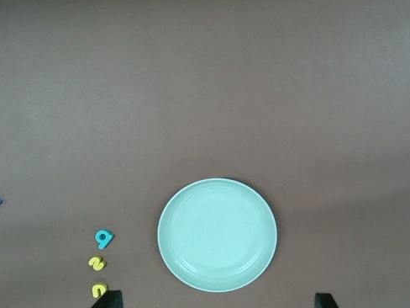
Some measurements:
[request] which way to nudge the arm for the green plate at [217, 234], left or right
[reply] Left
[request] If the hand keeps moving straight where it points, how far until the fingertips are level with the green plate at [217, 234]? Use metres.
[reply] About 0.392 metres
